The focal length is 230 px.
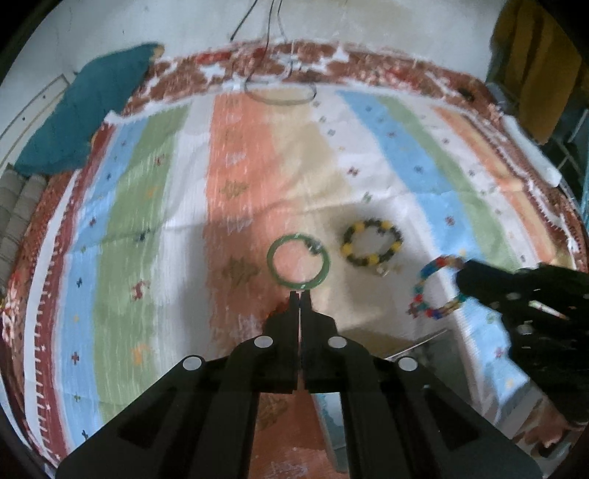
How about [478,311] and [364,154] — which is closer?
[478,311]

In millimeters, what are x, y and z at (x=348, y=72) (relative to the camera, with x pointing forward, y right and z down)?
(583, 165, -566)

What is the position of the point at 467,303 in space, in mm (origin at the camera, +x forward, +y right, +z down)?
(244, 235, 84)

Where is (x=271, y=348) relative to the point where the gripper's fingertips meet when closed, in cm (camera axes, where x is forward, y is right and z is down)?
(-5.6, -0.9, 0.3)

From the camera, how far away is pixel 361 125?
1.397ft

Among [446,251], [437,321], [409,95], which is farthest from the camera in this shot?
[409,95]

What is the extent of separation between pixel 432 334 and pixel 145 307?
0.348m

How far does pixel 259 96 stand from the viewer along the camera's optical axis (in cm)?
45.7

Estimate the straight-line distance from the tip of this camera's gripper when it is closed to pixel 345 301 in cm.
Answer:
13.0

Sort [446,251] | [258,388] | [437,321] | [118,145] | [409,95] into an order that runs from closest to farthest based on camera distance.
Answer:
[258,388] < [437,321] < [446,251] < [118,145] < [409,95]

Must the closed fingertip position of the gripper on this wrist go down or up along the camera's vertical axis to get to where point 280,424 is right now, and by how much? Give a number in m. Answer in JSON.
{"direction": "down", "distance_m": 0.141}

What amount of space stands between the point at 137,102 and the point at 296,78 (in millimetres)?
492

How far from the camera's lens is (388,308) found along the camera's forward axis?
0.801 feet

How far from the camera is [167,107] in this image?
0.441 m

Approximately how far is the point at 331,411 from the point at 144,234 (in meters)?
0.318

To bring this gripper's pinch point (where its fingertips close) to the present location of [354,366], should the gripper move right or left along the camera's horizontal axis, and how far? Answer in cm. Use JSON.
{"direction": "right", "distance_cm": 1.9}

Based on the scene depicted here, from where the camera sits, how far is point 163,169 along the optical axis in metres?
0.327

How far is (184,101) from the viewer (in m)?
0.451

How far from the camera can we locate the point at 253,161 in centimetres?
34.4

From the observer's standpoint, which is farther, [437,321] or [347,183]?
[347,183]

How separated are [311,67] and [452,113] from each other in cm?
52.1

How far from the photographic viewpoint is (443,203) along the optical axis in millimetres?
330

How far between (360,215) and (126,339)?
346 mm

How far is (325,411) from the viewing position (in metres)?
0.179

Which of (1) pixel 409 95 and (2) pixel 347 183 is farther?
(1) pixel 409 95

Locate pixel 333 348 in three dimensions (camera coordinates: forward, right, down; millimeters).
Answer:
(74, 12, 38)

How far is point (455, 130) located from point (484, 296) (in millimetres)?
656
